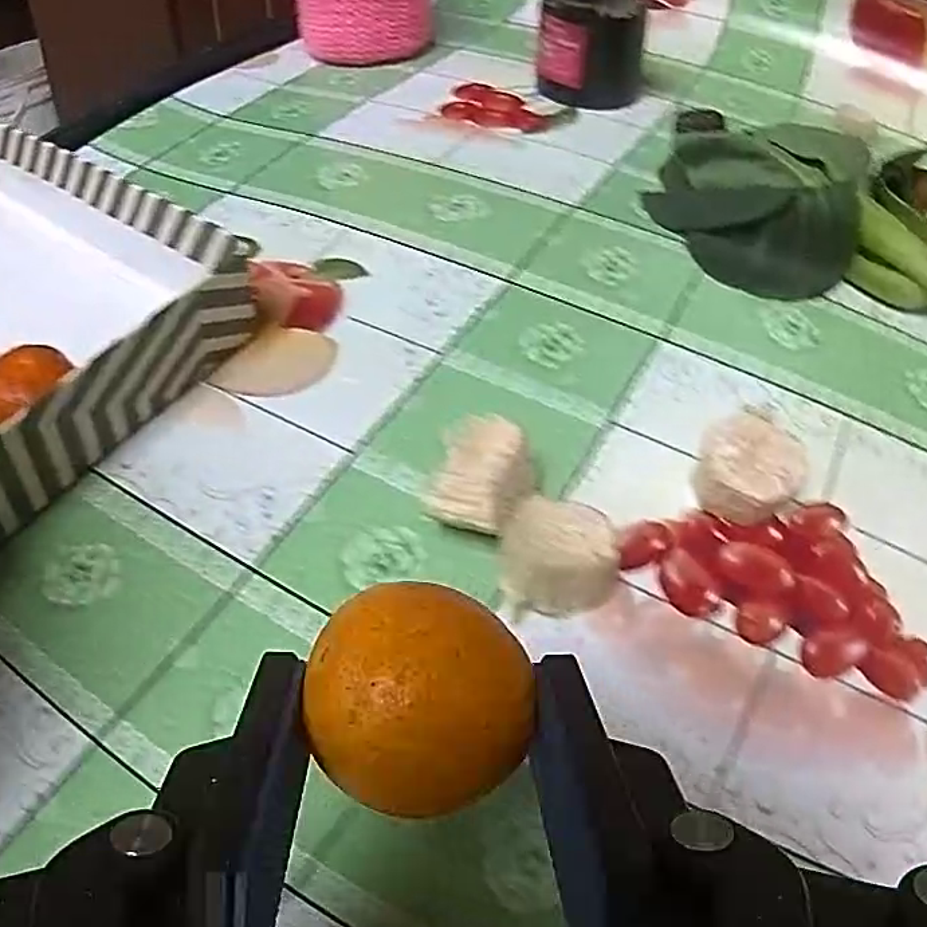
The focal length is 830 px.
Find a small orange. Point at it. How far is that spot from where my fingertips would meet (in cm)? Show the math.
Where the fingertips would meet: at (420, 692), depth: about 12.9 cm
Small orange: at (417, 688), depth: about 10.2 cm
Forward = object depth - fingertip depth = 10.2 - 12.9 = -2.7 cm
Right of the fingertips: about -0.1 cm
Down from the fingertips: about -0.8 cm
Total distance = sqrt(forward^2 + right^2 + down^2) = sqrt((-2.7)^2 + (-0.1)^2 + (-0.8)^2) = 2.8 cm
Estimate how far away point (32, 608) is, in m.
0.20
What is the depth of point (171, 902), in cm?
7.2
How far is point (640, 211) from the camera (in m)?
0.32
